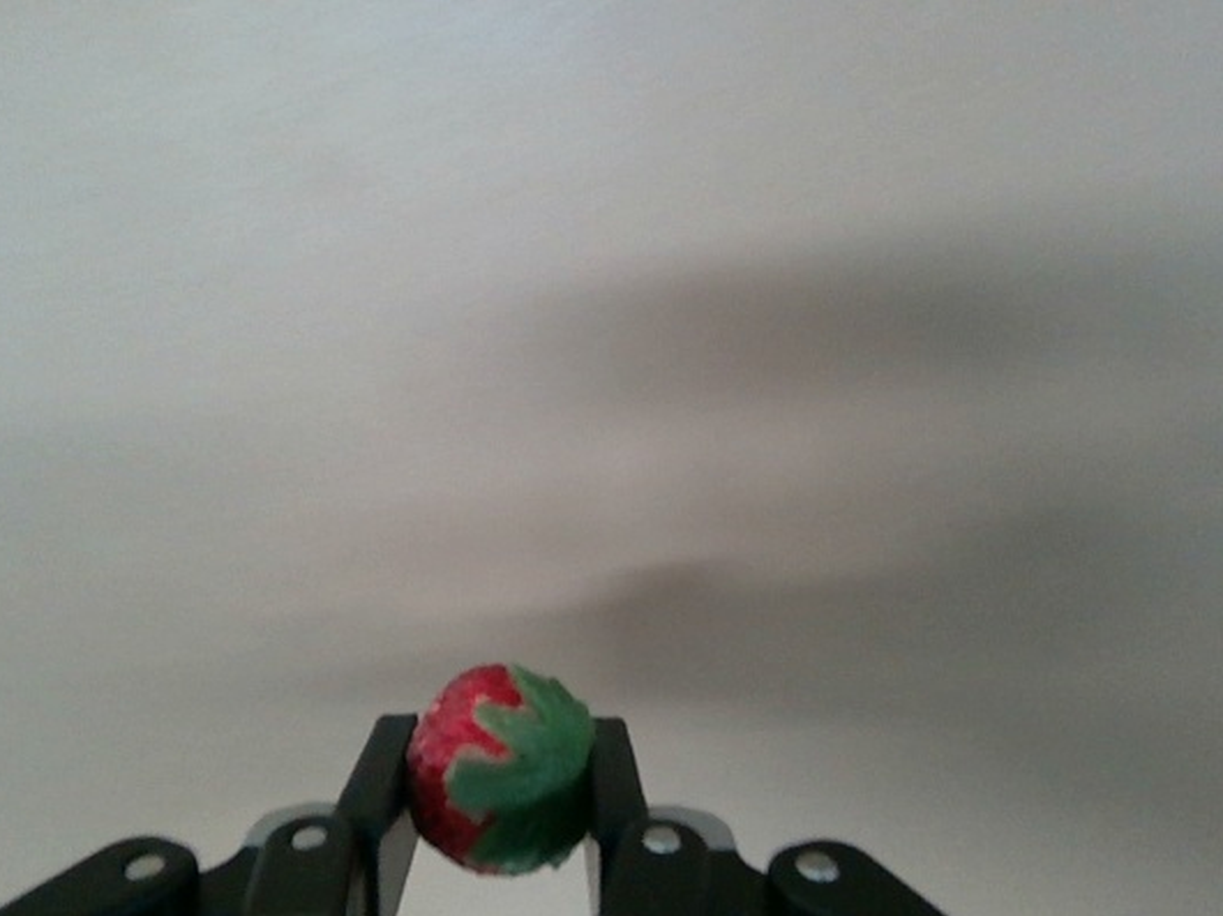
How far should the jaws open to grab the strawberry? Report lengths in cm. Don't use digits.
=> Three centimetres.
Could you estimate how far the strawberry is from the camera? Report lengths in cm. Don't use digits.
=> Thirteen centimetres.
